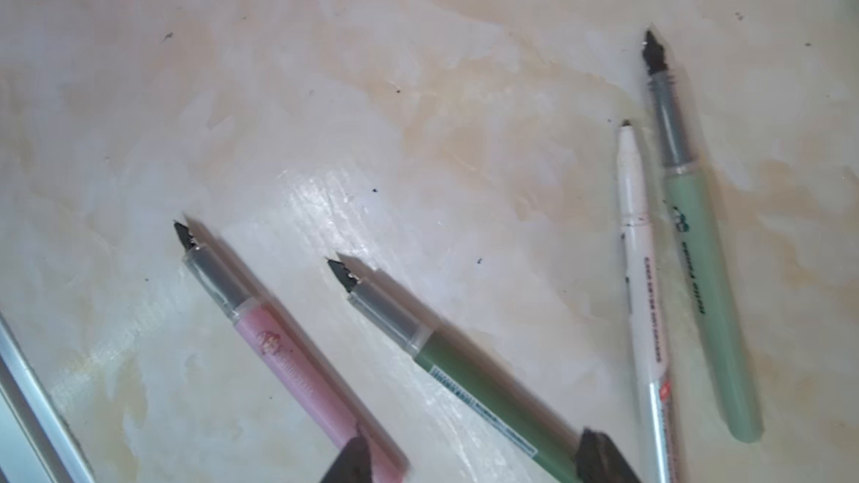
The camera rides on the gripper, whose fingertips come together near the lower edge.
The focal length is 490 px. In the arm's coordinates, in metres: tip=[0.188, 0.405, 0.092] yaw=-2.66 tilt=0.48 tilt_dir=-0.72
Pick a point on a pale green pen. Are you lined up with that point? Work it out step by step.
Pale green pen: at (704, 280)
Going straight down, the gripper lands at: (510, 331)
Offset right in the picture: about 0.060 m
Offset up in the picture: about 0.020 m
Picture right, in the arm's axes = (cos(yaw), sin(yaw)) = (cos(-2.66), sin(-2.66)) = (-0.886, -0.463)
Picture up, in the arm's axes = (-sin(yaw), cos(yaw)) = (0.463, -0.886)
Move = offset right * picture right + offset up * picture up = 0.060 * (-0.886, -0.463) + 0.020 * (0.463, -0.886) = (-0.044, -0.045) m
Goal = tip + move = (0.188, 0.405) + (-0.044, -0.045) = (0.144, 0.360) m
Length of the move = sqrt((-0.044)^2 + (-0.045)^2) = 0.063 m
Lined up (within 0.02 m)? 0.063 >= 0.02, so no
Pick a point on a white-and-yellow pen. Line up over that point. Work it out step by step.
White-and-yellow pen: at (648, 325)
Going straight down, the gripper lands at: (510, 331)
Offset right in the picture: about 0.044 m
Offset up in the picture: about 0.006 m
Picture right, in the arm's axes = (cos(yaw), sin(yaw)) = (cos(-2.66), sin(-2.66)) = (-0.886, -0.463)
Picture up, in the arm's axes = (-sin(yaw), cos(yaw)) = (0.463, -0.886)
Move = offset right * picture right + offset up * picture up = 0.044 * (-0.886, -0.463) + 0.006 * (0.463, -0.886) = (-0.036, -0.026) m
Goal = tip + move = (0.188, 0.405) + (-0.036, -0.026) = (0.152, 0.379) m
Length of the move = sqrt((-0.036)^2 + (-0.026)^2) = 0.044 m
Lined up to begin with (within 0.02 m)? 0.044 >= 0.02, so no
